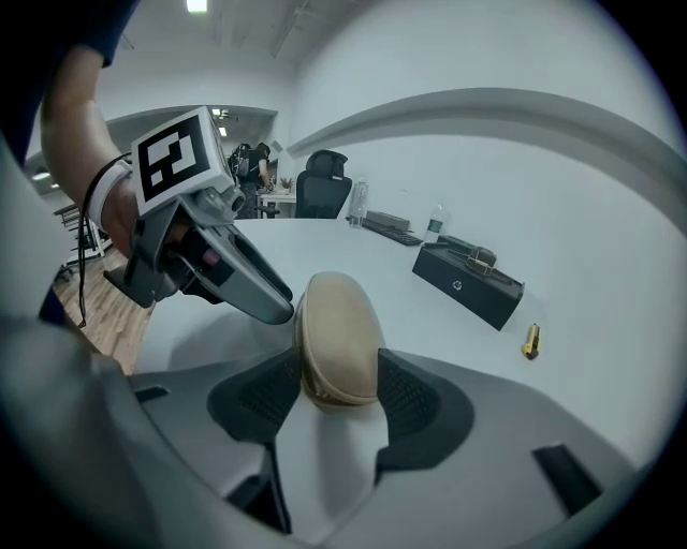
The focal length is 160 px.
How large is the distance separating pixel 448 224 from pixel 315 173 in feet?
2.65

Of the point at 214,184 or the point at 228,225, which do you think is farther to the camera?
the point at 228,225

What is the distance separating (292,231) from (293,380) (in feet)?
1.82

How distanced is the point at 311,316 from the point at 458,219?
84.5 centimetres

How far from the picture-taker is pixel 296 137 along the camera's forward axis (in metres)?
1.79

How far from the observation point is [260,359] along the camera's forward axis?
69 millimetres

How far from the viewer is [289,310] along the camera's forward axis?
0.434ft

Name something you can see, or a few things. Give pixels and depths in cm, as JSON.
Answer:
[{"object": "case", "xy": [338, 338], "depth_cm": 10.8}]

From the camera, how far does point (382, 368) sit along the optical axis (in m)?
0.08

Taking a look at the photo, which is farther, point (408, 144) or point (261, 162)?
point (261, 162)

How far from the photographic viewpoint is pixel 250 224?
1.932 ft

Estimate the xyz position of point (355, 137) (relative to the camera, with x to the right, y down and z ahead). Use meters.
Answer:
(0.121, -1.078, 1.120)

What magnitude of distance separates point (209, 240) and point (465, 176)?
0.93 metres

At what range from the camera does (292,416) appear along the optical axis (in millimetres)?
108

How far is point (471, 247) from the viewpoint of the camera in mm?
554

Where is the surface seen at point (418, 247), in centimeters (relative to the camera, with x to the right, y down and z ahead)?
(32.7, -9.3, 65.0)

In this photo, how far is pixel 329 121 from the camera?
3.786ft

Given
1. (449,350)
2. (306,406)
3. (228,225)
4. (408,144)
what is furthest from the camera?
(408,144)
